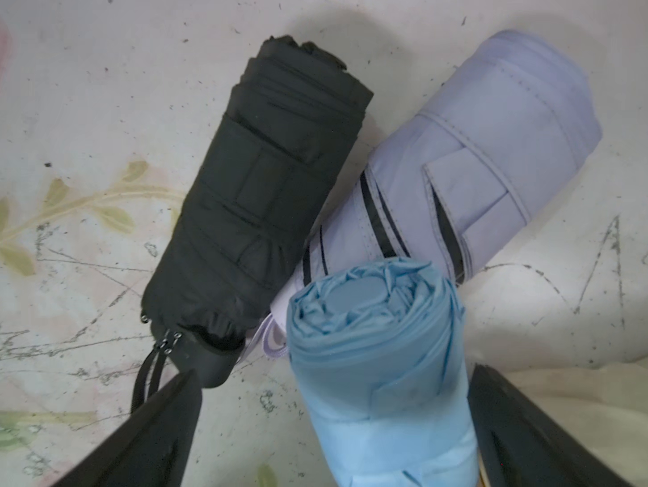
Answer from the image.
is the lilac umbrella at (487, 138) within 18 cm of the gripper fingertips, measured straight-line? Yes.
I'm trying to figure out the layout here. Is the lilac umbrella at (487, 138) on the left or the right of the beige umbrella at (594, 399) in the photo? Left.
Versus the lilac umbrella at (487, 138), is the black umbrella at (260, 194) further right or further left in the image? Left.
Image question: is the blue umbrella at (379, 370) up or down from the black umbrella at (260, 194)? Down.
